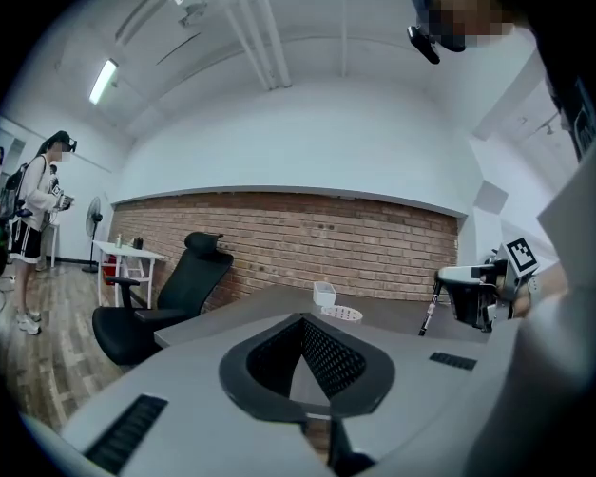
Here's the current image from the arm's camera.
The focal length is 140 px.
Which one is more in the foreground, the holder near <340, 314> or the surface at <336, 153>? holder near <340, 314>
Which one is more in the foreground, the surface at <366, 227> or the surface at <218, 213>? surface at <366, 227>
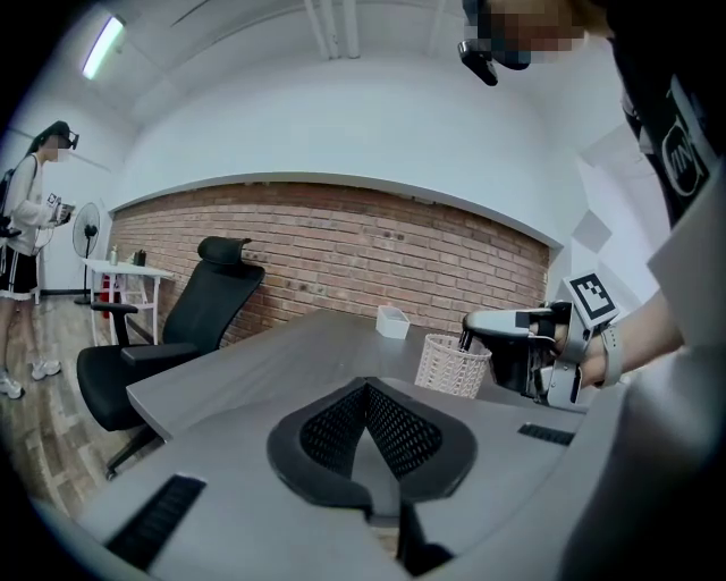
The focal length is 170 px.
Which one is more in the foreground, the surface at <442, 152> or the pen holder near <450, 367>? pen holder near <450, 367>
